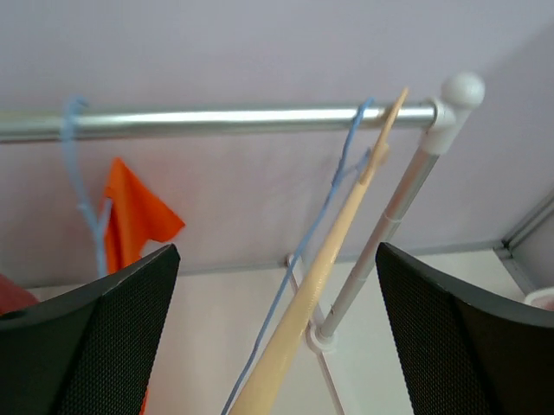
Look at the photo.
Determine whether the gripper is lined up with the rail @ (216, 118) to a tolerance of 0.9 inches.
Nope.
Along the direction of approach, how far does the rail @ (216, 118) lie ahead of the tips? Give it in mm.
97 millimetres.
